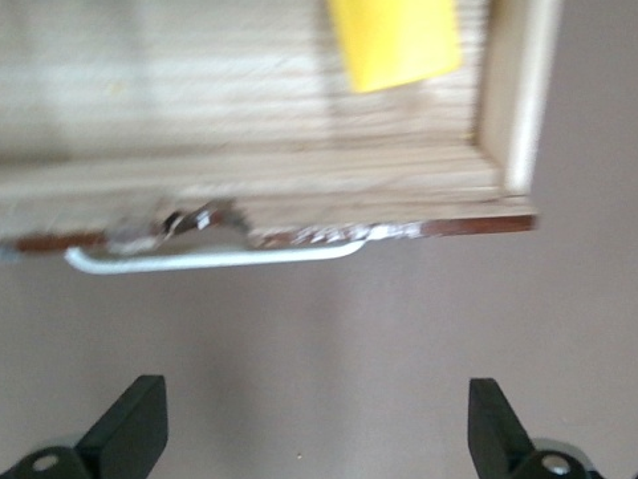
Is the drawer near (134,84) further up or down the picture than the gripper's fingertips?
In the picture, the drawer near (134,84) appears further up.

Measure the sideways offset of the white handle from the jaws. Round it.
It's 0.13 m to the left.

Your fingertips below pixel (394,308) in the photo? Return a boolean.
True.

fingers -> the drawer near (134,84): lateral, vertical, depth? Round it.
0.10 m to the left, 0.12 m up and 0.11 m forward.

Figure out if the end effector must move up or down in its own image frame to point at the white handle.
Move the hand up.

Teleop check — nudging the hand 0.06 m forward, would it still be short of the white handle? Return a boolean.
true

